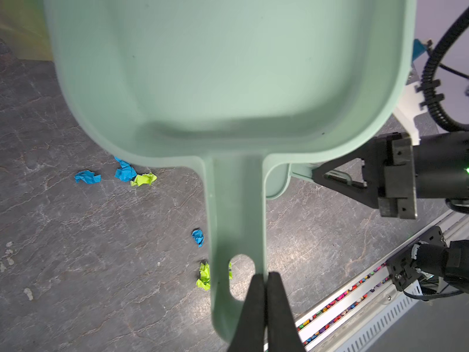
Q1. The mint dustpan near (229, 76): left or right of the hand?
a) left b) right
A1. a) left

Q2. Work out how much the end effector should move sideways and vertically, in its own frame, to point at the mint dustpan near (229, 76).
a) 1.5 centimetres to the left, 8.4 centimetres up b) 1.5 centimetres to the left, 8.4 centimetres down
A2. a) 1.5 centimetres to the left, 8.4 centimetres up

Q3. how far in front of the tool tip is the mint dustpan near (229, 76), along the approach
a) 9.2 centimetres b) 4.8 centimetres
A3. b) 4.8 centimetres

